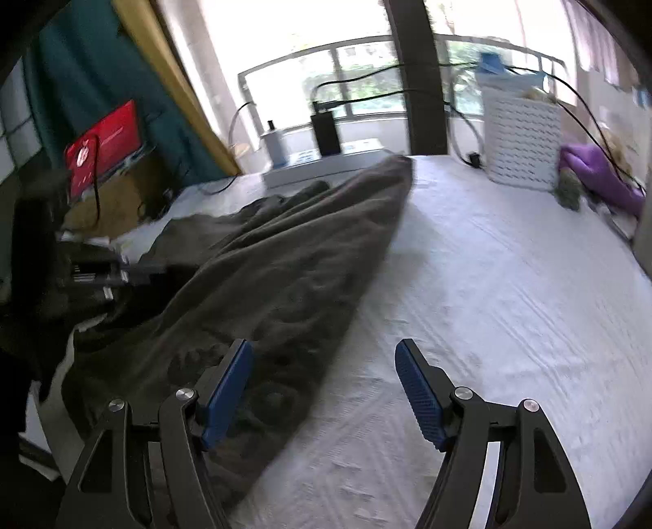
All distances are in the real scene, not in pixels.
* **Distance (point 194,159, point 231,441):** 53.2 cm
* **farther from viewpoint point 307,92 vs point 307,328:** point 307,92
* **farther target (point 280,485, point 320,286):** point 320,286
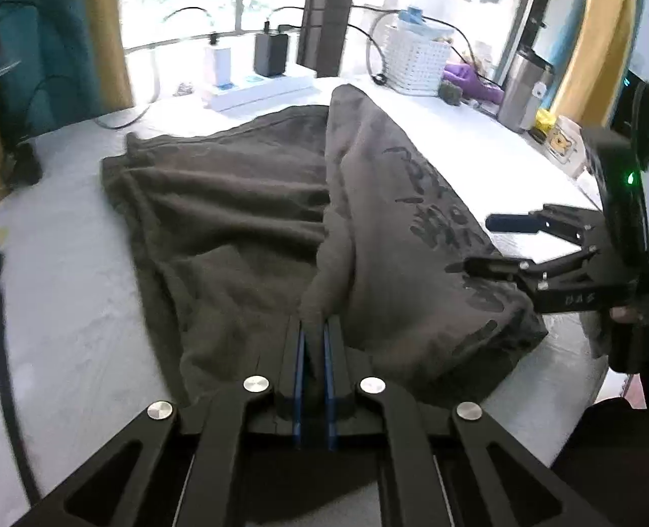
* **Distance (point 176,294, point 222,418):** 13.8 cm
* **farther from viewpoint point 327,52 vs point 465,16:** point 465,16
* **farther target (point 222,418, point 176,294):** point 176,294
